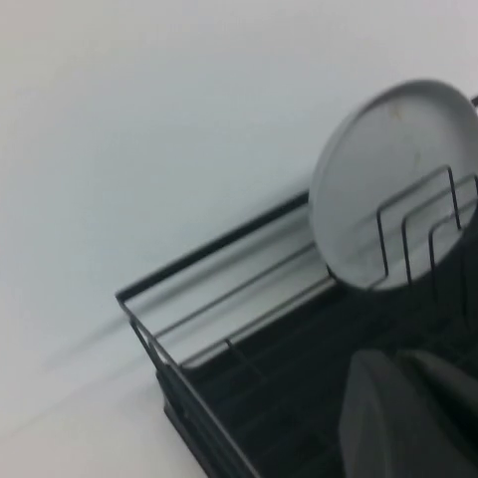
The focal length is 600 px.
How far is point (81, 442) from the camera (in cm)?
54.0
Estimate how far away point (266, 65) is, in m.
0.541
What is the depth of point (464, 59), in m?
0.630
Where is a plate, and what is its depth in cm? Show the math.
Position in the image: (390, 163)
Edge pixels: (370, 287), (421, 80)
Span in pixels = sqrt((421 - 370)^2 + (287 - 80)^2) = 213 px
True span ≈ 18.0 cm
Distance = focal length * true span / span in pixels = 600 * 18.0 / 213 = 50.7 cm
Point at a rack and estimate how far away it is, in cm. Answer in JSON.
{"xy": [253, 397], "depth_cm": 50.0}
